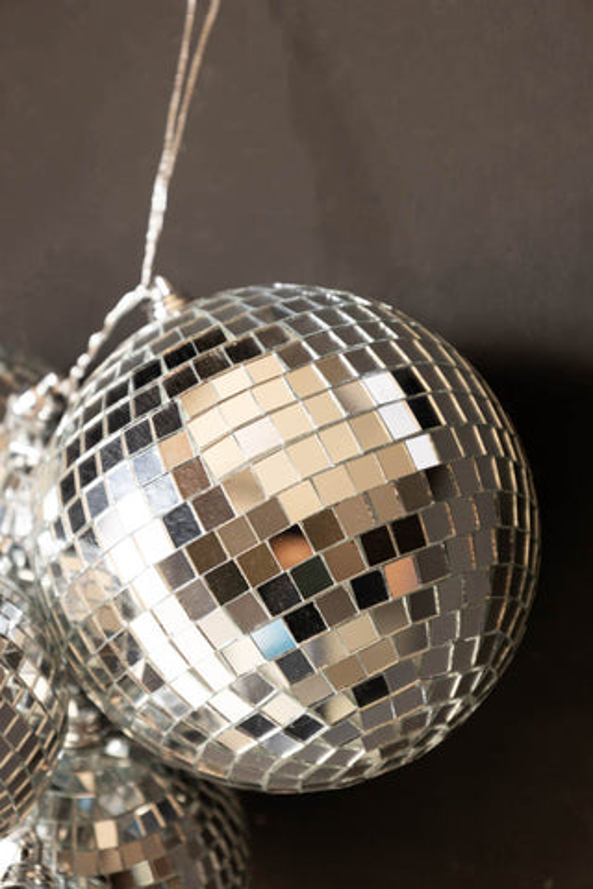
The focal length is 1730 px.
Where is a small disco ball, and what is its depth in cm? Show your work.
Pixel: (288, 538)
Endpoints: (184, 312), (391, 767)
Size in pixels = sqrt((391 - 184)^2 + (767 - 312)^2) = 500 px
Actual size: about 8.2 cm
Depth = focal length * actual size / size in pixels = 1730 * 8.2 / 500 = 28.4 cm
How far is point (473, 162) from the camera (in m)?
0.36
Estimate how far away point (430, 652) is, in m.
0.28
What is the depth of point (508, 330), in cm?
36.2
